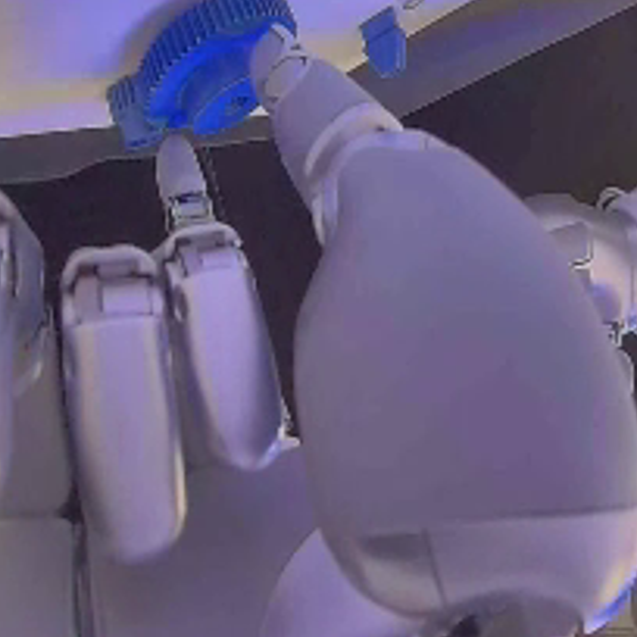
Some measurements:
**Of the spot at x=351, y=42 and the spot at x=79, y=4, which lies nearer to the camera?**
the spot at x=79, y=4

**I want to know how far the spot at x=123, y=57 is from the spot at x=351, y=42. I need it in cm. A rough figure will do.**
14 centimetres

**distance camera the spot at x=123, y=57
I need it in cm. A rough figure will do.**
13 centimetres

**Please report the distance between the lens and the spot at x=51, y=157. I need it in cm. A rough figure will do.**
20 centimetres

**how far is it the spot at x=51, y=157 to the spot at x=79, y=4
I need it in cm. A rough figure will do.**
13 centimetres

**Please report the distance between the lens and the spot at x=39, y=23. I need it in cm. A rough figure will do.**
9 centimetres

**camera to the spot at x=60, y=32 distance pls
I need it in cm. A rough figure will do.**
10 centimetres

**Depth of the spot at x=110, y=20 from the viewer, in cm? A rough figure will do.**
11 centimetres

